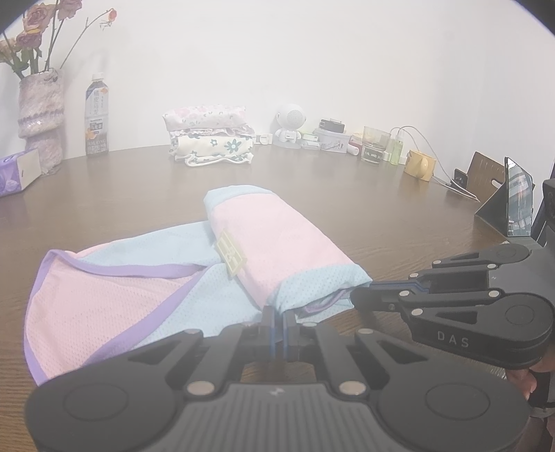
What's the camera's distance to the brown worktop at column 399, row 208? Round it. 42 centimetres.
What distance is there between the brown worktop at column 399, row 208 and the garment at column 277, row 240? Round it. Around 31 centimetres, point to point.
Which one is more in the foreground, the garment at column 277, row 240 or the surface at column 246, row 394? The surface at column 246, row 394 is closer.
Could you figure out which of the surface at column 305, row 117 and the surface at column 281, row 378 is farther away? The more distant is the surface at column 305, row 117.
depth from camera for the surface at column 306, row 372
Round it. About 15 centimetres.
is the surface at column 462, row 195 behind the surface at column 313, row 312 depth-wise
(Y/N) Y.
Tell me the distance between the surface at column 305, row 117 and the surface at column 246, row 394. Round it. They're about 75 centimetres apart.
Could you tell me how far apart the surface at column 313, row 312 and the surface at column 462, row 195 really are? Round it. approx 83 centimetres
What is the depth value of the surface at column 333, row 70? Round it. I'd say 68 centimetres.
